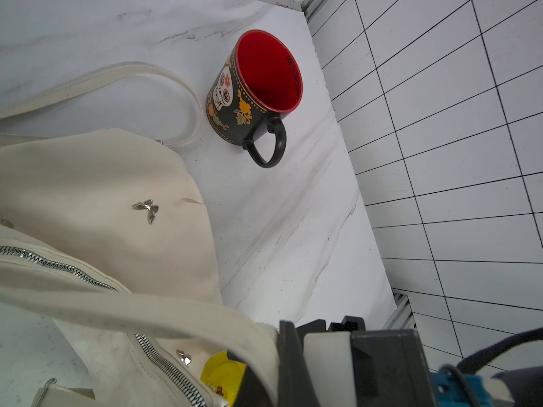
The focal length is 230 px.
Input: Distance of the point at <2, 322> from the lens in cm? Format: JSON
Output: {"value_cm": 19.9}
Input: Depth of the point at <346, 243> from the viewer in cm? Format: JSON
Output: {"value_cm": 49.8}
Input: Estimate, in the real 3D scene, the distance from the point at <346, 243> to the point at <98, 97>. In cm, please. Format: JSON
Output: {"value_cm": 47.7}
